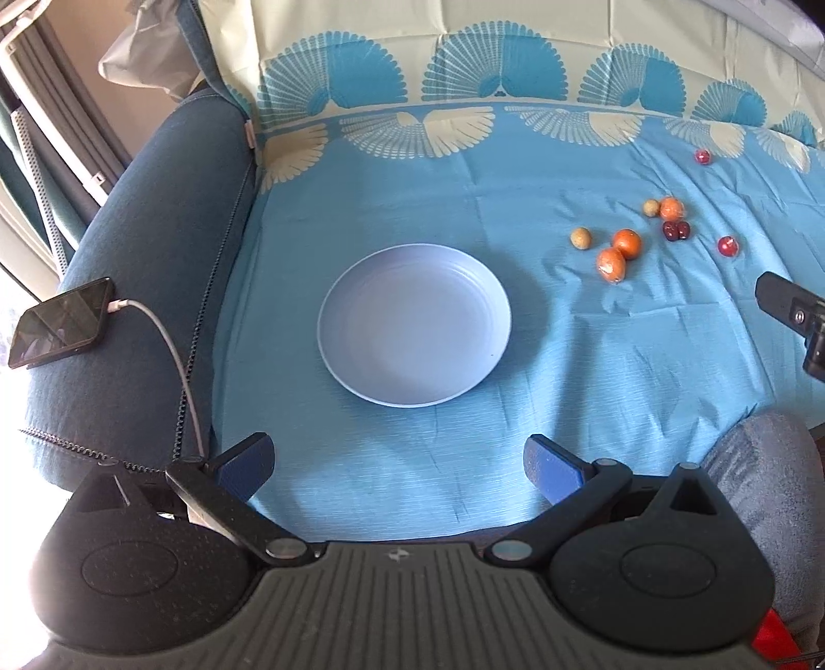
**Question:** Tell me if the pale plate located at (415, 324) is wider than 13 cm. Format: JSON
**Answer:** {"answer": true}

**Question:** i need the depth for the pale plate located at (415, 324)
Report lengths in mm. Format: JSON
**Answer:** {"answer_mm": 400}

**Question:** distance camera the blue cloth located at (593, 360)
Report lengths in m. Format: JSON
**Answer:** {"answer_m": 0.352}

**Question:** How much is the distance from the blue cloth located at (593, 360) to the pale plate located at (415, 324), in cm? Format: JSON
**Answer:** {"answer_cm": 18.8}

